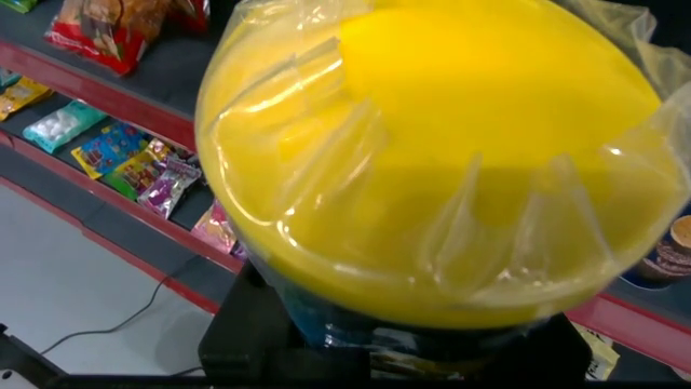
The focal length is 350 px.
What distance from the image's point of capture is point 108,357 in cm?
115.4

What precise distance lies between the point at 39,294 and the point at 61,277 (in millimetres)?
79

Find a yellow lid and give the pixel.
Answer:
(433,151)

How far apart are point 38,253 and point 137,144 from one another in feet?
2.561

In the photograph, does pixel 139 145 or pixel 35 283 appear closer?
pixel 139 145

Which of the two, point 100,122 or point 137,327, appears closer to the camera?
point 100,122

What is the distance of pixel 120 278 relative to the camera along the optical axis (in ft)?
4.202

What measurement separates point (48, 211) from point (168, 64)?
1.326 m

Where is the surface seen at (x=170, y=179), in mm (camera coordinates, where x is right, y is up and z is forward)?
(-427, 41, 873)

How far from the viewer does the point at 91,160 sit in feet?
2.982

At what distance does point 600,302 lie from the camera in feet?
1.020

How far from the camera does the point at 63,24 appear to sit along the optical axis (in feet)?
1.661

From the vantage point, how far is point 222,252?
0.792m

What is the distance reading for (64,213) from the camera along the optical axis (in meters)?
1.314

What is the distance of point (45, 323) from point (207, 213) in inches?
34.51

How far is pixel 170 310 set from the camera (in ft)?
4.004

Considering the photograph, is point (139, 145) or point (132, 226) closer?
point (139, 145)

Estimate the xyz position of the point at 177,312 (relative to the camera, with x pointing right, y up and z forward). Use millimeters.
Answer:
(-568, -396, 1217)
